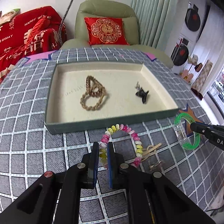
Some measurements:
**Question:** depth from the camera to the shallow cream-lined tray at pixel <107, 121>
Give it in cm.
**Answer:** Around 17.3 cm.

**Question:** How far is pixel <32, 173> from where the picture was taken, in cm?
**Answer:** 11.2 cm.

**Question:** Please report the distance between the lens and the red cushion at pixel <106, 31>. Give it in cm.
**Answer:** 81.8 cm.

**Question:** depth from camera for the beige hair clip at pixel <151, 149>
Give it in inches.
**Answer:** Somewhere near 7.0 in.

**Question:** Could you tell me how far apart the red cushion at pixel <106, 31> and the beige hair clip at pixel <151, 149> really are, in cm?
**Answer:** That's roughly 107.5 cm.

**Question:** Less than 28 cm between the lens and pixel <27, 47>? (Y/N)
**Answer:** N

